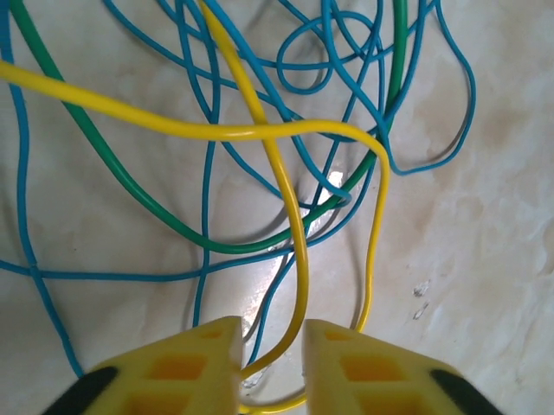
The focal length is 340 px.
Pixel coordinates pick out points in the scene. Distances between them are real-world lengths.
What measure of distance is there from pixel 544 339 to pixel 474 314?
0.062 meters

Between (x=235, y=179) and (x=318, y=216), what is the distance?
0.101 feet

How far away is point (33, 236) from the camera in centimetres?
9.4

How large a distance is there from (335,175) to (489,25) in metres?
0.100

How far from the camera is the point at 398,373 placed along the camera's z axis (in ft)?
0.220

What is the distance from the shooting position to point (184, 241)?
11.0cm

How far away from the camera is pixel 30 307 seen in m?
0.096

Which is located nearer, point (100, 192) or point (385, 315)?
point (100, 192)

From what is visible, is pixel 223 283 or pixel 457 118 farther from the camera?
pixel 457 118

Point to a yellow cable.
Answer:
(293,224)

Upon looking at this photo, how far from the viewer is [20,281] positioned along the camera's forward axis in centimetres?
9.4

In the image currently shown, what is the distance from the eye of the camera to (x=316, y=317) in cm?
13.2

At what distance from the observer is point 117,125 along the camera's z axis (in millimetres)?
99

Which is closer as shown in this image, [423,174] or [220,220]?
[220,220]

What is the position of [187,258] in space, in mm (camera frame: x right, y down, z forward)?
(-27, 16, 111)

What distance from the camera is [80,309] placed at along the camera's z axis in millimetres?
101

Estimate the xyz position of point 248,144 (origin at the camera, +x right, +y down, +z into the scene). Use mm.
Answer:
(-7, -22, 114)

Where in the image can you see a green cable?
(129, 185)
